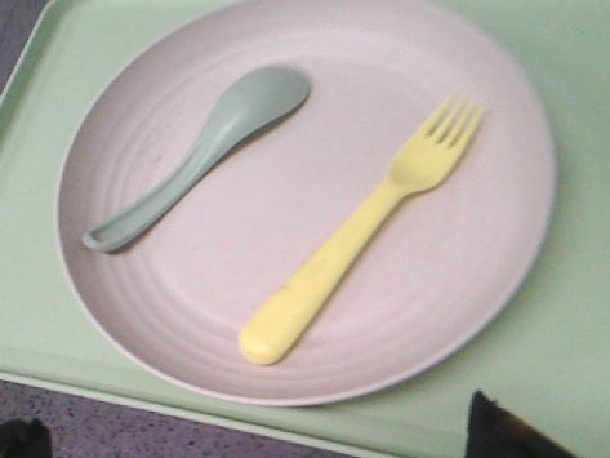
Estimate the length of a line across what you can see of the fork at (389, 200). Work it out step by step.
Actual size ≈ 16.2 cm
Edge pixels: (249, 359), (476, 104)
Size in the image = √((476 - 249)² + (359 - 104)²) = 341 px
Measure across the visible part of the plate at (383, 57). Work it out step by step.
Actual size ≈ 21.9 cm
Edge pixels: (58, 198), (552, 198)
Size in the image = 552 - 58 = 494 px
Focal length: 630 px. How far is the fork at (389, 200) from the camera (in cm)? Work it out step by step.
Depth = focal length × actual size / size in the image = 630 × 16.2 / 341 = 29.9 cm
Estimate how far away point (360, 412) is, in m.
0.260
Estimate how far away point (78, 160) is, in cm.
31.9
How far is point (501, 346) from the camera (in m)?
0.259
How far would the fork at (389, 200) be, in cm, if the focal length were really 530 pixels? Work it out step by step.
Depth = focal length × actual size / size in the image = 530 × 16.2 / 341 = 25.2 cm
